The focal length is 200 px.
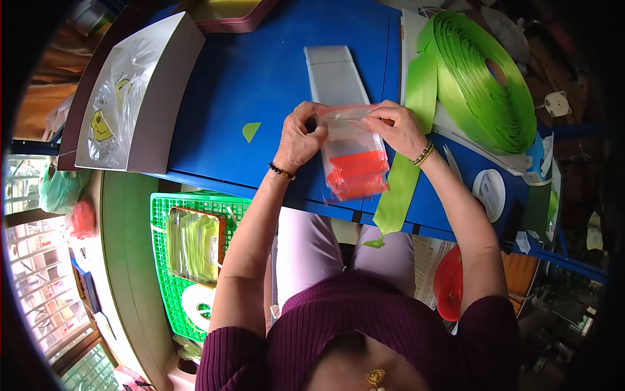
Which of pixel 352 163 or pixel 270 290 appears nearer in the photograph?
pixel 352 163

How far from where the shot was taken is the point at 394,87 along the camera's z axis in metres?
0.336

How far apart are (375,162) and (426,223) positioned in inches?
6.52

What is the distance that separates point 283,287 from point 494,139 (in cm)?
59.0

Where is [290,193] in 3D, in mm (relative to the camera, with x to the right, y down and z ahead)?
(-38, -19, 361)

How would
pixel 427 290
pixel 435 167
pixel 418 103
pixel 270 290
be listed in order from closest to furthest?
pixel 435 167
pixel 418 103
pixel 270 290
pixel 427 290

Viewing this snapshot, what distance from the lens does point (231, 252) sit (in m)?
0.283

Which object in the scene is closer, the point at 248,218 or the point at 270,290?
the point at 248,218

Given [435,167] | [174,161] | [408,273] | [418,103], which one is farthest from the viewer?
[408,273]

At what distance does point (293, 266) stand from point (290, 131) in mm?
306

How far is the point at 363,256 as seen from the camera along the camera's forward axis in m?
0.503

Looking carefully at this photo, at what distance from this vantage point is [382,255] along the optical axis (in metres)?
0.466

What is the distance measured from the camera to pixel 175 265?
525 mm

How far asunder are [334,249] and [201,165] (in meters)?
0.367

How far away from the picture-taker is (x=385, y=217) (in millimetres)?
359

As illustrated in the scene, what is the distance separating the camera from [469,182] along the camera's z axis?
35.4 cm

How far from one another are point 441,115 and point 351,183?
0.244 meters

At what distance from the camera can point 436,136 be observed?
0.346m

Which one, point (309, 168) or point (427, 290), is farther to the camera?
point (427, 290)

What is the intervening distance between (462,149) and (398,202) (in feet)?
0.688

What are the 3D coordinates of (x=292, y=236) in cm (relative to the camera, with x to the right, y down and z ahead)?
(-4.5, 7.6, 46.1)

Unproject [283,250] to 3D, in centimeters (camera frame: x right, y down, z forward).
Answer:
(-6.8, 11.4, 48.1)

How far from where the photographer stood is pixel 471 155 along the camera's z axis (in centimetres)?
34.2
